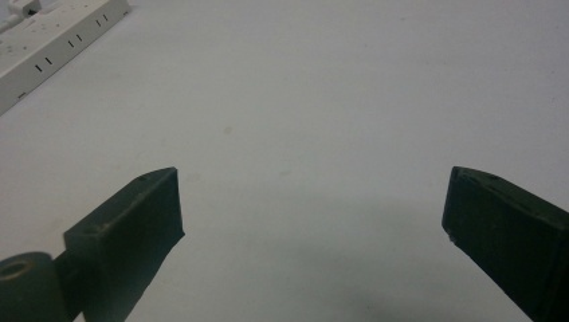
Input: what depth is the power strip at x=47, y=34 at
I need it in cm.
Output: 30.5
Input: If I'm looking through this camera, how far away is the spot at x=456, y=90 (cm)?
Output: 18.8
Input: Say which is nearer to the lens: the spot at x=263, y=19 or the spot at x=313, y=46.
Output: spot at x=313, y=46
